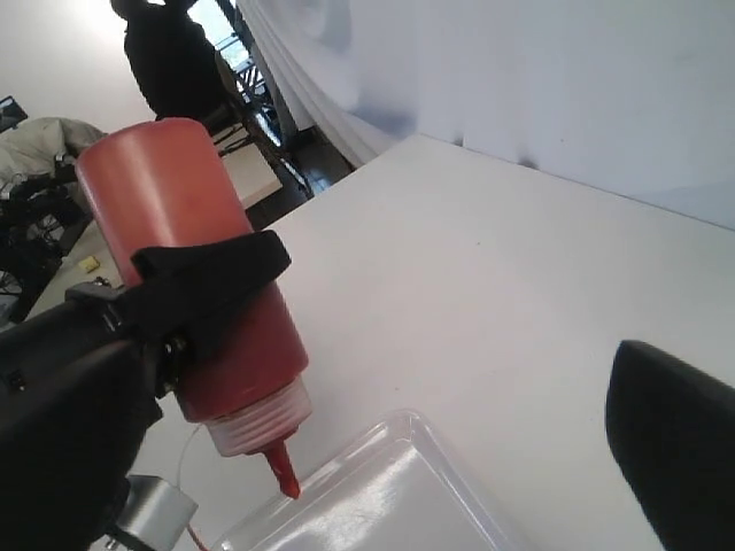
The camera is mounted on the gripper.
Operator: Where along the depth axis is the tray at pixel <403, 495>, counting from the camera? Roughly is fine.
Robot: 39 centimeters
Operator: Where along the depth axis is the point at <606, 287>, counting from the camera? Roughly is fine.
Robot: 46 centimeters
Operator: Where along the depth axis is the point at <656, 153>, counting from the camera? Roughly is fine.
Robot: 46 centimeters
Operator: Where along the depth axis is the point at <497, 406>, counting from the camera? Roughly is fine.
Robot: 41 centimeters
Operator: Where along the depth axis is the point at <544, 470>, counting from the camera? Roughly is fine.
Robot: 35 centimeters
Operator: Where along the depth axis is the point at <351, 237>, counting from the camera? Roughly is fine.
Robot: 79 centimeters
